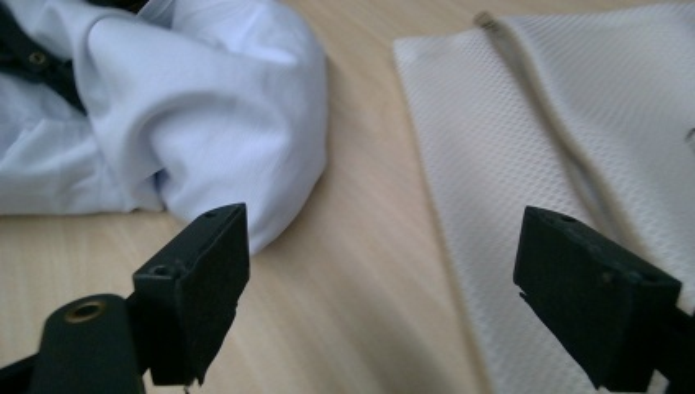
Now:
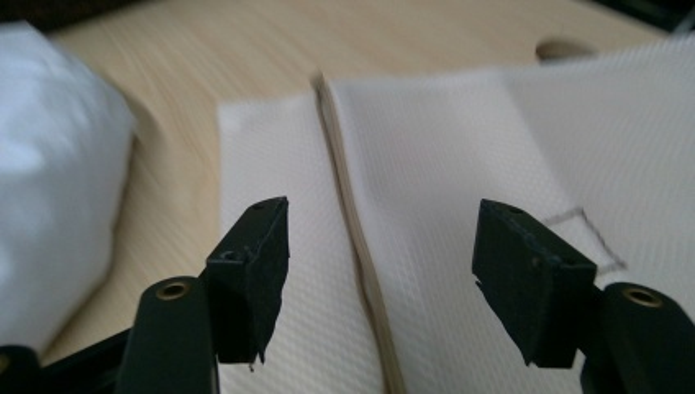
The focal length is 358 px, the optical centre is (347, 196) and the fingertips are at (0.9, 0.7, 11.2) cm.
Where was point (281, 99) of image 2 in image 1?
[449, 36]
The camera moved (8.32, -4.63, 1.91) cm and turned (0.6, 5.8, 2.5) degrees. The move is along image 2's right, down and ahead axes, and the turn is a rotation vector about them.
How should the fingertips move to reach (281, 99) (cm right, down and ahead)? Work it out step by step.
In image 1: (449, 36)
Lens distortion: small
Without the rotation = (449, 36) rotated by (-0.6, -5.8, -2.5) degrees = (404, 41)
Shift in x = 404 - 281 = 123 px
Pixels from centre = 404 - 347 = 57 px
Depth = (focal length * move right - pixels from centre * move ahead) / shift = (358 * 8.32 - 57 * 1.91) / 123 = (2978.56 - 108.87) / 123 = 2869.69 / 123 = 23.3 cm
Right of the camera = (x - centre x) * depth / focal length = (281 - 347) * 23.3 / 358 = -4.3 cm
Down from the camera = (y - centre y) * depth / focal length = (99 - 196) * 23.3 / 358 = -6.3 cm
Offset = (right, down, depth) - fingertips = (-4.3, -6.3, 23.3) - (0.9, 0.7, 11.2) = (-5.2, -7.0, 12.1) cm
Between the fingers? no
